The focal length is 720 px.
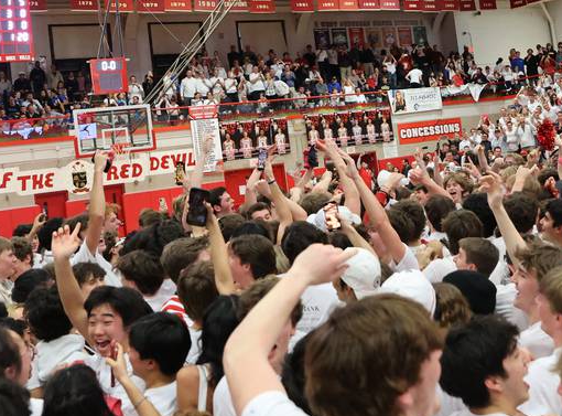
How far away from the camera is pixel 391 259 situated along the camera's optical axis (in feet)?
14.3

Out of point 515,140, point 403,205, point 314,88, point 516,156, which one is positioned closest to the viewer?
point 403,205

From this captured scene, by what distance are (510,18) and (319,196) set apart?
24.9 meters

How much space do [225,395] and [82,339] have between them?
4.72 ft

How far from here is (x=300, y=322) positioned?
345cm

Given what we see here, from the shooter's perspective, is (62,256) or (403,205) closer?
(62,256)

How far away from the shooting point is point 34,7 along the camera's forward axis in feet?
57.5

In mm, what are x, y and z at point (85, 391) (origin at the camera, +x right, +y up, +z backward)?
(-655, -611, -2413)

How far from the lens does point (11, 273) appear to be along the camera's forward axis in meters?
5.55

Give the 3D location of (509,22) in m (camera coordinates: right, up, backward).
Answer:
(8.99, 7.31, -28.93)

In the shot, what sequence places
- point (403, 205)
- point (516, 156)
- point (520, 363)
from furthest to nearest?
point (516, 156)
point (403, 205)
point (520, 363)

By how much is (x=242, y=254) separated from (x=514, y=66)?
23.5 meters

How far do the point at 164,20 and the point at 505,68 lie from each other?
11713 millimetres

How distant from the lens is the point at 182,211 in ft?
21.5

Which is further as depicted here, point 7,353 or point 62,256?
point 62,256

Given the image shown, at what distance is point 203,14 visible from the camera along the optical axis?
76.7ft

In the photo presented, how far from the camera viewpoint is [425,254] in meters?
4.92

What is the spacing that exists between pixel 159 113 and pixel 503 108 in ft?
37.3

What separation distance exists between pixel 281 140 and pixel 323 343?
60.7 feet

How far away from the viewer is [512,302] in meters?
3.85

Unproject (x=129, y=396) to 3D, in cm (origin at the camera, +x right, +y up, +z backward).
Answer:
(-56, -69, -267)

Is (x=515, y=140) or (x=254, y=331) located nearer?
(x=254, y=331)

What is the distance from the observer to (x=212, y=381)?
8.76 feet
